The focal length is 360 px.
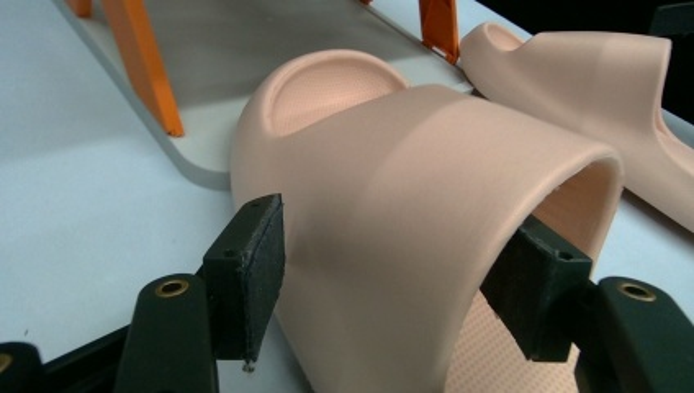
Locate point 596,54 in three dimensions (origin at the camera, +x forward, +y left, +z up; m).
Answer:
(0.231, -0.163, 0.093)

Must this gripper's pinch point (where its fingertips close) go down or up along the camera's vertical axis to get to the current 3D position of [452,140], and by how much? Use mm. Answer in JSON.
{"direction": "up", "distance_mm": 21}

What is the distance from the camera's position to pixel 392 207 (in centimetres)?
8.0

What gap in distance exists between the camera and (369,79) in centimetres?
17.1

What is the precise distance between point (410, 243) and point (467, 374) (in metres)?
0.053

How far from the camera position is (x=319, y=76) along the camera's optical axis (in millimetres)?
158

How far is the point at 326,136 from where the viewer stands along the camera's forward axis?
3.66 inches

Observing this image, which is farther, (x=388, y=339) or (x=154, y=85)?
(x=154, y=85)

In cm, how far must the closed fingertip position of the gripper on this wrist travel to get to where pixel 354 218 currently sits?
3.1

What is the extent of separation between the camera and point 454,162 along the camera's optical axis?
79 millimetres

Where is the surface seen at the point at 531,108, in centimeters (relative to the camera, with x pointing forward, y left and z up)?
(25.6, -13.3, 6.4)

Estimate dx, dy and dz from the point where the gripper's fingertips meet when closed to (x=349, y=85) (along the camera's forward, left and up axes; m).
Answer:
(0.053, 0.008, 0.059)

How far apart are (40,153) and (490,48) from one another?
28.1cm

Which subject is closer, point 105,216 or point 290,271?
point 290,271

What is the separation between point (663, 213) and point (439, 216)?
0.841ft

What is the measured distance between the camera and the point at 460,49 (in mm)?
293

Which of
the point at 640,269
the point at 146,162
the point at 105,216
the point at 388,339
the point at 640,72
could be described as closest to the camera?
the point at 388,339

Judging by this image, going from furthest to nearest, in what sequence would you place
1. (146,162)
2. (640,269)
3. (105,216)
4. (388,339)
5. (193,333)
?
(640,269)
(146,162)
(105,216)
(388,339)
(193,333)

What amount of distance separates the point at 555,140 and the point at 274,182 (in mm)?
72

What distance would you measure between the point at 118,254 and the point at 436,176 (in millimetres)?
115

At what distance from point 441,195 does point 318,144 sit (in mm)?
35

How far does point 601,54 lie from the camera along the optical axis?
229 millimetres

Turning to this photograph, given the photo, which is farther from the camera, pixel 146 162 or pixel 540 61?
pixel 540 61

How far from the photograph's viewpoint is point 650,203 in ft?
0.783

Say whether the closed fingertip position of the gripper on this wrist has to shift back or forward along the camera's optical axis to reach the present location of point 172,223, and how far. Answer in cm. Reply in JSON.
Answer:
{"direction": "forward", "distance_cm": 2.7}

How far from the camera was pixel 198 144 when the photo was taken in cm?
15.9

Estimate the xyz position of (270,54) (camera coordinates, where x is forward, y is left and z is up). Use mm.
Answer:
(232, 50, 93)
